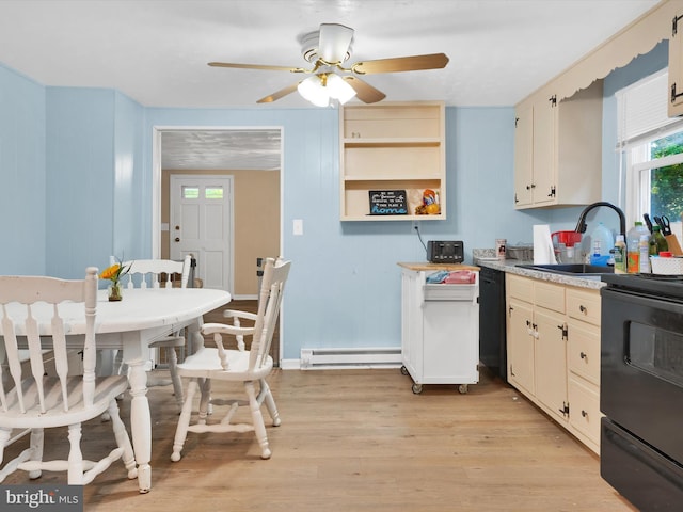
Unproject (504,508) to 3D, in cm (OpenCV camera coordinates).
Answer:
(63, 97, 176)

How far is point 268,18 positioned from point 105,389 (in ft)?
6.08

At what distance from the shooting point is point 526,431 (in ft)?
8.11

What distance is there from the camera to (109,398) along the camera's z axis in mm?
1766

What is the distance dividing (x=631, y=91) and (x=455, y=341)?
1.87 metres

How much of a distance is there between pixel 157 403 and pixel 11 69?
234cm

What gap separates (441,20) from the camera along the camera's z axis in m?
2.30

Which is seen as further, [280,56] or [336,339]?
[336,339]

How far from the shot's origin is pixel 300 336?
377cm

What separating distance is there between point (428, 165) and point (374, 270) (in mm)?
967

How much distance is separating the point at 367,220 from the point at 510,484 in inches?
86.2

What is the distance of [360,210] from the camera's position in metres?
3.78

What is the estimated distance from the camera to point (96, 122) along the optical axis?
334 centimetres

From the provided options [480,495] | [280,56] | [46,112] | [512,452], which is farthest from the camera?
[46,112]

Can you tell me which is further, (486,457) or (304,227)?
(304,227)

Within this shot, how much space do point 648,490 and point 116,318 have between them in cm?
198

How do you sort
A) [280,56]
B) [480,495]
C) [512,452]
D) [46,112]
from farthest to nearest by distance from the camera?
[46,112] > [280,56] > [512,452] > [480,495]

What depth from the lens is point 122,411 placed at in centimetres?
275

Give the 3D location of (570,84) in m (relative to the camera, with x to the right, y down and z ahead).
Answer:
(1.46, -1.09, 2.91)

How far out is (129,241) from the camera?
3547 mm

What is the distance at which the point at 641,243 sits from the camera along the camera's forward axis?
6.68 ft

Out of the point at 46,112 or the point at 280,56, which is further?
the point at 46,112

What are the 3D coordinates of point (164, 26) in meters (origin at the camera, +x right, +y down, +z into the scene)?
(-0.91, -1.19, 2.36)
